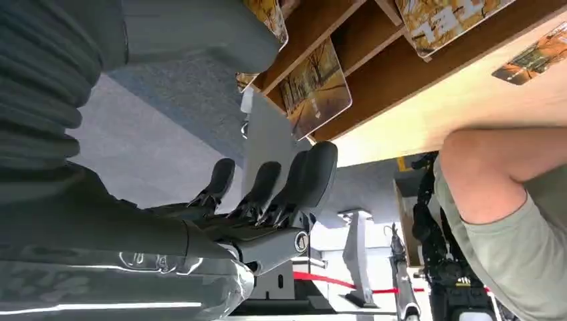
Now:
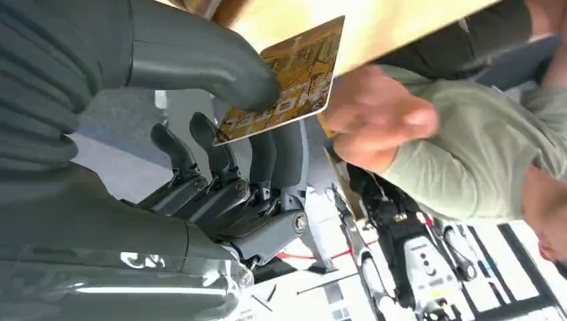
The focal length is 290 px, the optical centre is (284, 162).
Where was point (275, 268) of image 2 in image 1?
[313, 303]
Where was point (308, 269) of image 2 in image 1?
[345, 296]
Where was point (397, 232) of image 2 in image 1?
[455, 298]
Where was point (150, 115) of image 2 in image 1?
[233, 116]
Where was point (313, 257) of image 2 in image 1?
[354, 286]
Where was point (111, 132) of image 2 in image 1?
[197, 123]
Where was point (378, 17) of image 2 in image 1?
[499, 107]
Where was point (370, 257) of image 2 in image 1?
[416, 314]
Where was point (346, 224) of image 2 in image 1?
[398, 271]
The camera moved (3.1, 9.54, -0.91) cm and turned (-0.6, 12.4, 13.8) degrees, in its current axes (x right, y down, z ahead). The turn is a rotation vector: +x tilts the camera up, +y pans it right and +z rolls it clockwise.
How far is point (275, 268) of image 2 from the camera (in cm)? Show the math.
Match in image 1: (313, 303)
Lens distortion: small
Corrected for the turn = (313, 303) rotated by (0.6, -12.4, -13.8) degrees = (283, 295)
Parallax in y = 295 − 268 = 27 px
Pixels from centre = 295 − 162 = 133 px
Depth = (focal length × move down − pixels from centre × move ahead) ÷ parallax = (290 × 9.54 − 133 × (-0.91)) ÷ 27 = (2766.6 − (-121.03)) ÷ 27 = 2887.63 ÷ 27 = 106.9 cm
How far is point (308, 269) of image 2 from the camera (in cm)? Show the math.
Match in image 1: (345, 296)
Lens distortion: small
Corrected for the turn = (345, 296) rotated by (0.6, -12.4, -13.8) degrees = (310, 278)
Parallax in y = 278 − 269 = 9 px, too small to triangulate
Estimated depth ≈ 316.4 cm
